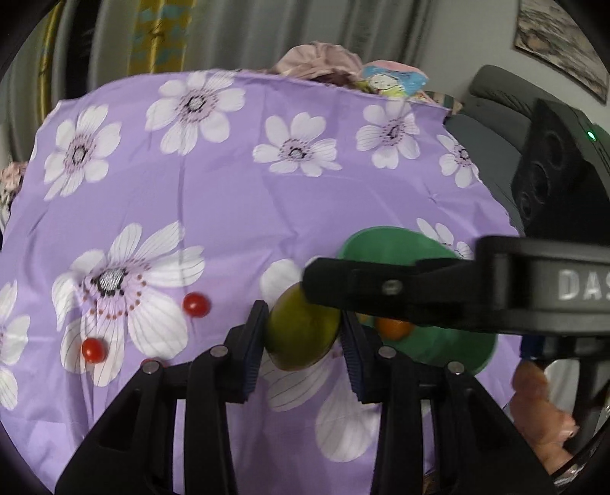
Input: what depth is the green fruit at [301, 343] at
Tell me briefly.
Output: It's about 97 mm away.
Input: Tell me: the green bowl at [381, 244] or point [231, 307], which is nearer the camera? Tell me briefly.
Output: Point [231, 307], it seems.
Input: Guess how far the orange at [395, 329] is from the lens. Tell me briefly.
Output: Around 223 mm.
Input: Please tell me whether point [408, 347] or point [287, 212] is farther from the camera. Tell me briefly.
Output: Point [287, 212] is the farther one.
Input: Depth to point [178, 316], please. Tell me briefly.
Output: It's 217 mm away.
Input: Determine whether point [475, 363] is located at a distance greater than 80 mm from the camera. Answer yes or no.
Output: Yes.
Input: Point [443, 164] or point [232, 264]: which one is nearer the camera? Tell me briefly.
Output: Point [232, 264] is nearer.
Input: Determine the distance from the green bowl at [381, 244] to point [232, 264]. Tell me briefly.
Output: Estimated: 183 mm.
